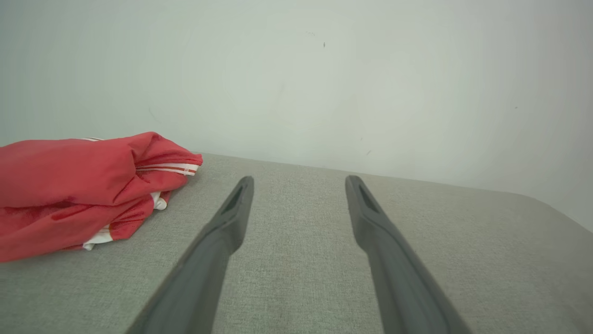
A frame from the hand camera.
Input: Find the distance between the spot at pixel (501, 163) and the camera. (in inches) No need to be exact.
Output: 27
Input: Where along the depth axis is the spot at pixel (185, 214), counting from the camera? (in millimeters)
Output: 285
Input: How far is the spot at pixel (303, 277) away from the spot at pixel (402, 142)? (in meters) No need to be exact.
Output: 0.54
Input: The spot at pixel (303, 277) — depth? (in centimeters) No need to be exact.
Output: 23
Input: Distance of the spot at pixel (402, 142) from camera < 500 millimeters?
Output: No
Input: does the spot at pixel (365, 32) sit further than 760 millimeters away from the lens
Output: No
